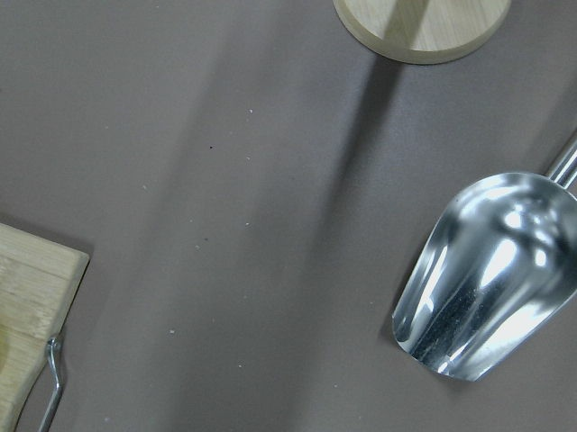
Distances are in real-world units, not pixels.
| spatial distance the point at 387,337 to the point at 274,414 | 9.7 cm |
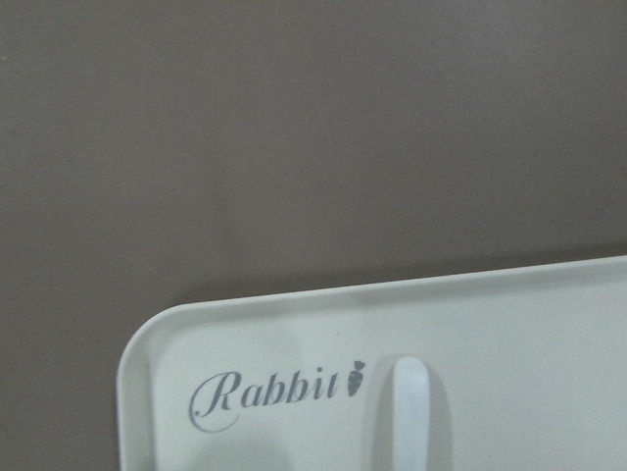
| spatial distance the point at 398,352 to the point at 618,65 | 19.8 cm |
